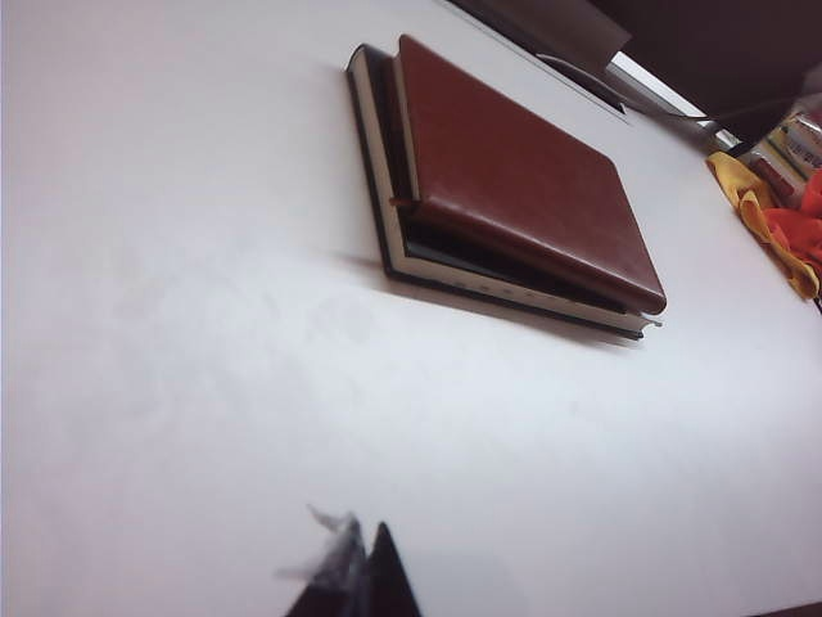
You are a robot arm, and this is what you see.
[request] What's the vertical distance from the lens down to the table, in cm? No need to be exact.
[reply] ~21 centimeters.
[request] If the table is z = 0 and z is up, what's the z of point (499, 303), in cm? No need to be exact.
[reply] ~0 centimeters.
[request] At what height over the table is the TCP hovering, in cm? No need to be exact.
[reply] ~12 centimeters.
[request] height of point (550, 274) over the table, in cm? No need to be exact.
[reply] ~3 centimeters.
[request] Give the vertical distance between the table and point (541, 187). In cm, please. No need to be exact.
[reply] ~4 centimeters.
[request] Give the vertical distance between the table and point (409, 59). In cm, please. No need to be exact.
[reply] ~5 centimeters.
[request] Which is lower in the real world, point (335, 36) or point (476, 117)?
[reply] Point (335, 36).
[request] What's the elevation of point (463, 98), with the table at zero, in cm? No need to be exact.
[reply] ~5 centimeters.
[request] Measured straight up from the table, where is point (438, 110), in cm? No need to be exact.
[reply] ~4 centimeters.
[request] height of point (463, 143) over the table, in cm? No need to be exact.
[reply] ~4 centimeters.
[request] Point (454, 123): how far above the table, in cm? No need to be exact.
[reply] ~4 centimeters.
